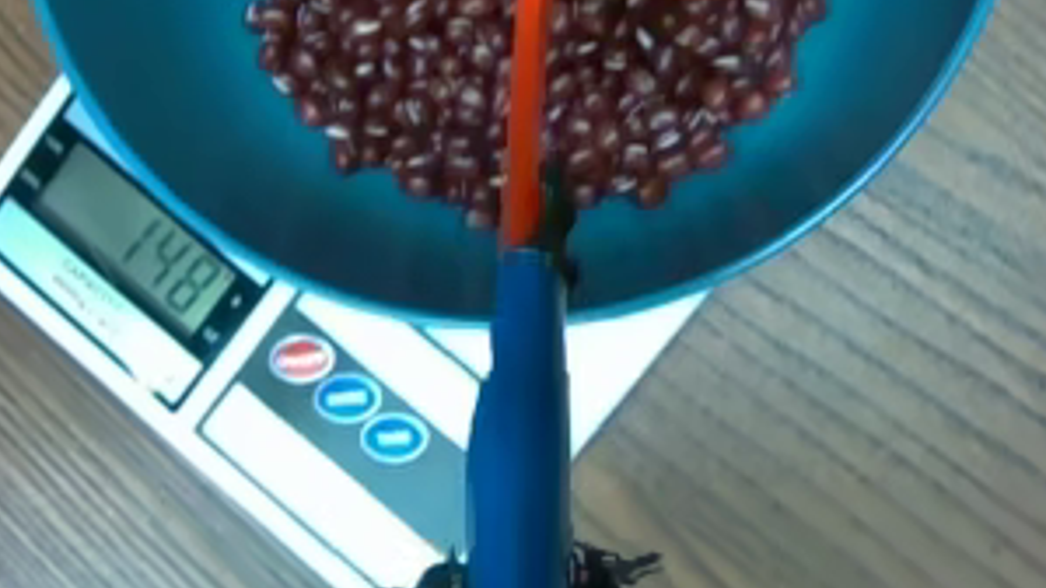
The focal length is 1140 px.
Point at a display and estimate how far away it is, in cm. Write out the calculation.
Position in the image: (159, 264)
Endpoints: (58, 174), (211, 307)
Span in pixels = √((211 - 58)² + (307 - 174)²) = 203 px
Physical span ≈ 5.0 cm
Depth = focal length · physical span / span in pixels = 1140 · 5.0 / 203 = 28.1 cm
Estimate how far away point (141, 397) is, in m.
0.272
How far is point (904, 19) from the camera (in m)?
0.199
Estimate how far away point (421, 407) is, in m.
0.259
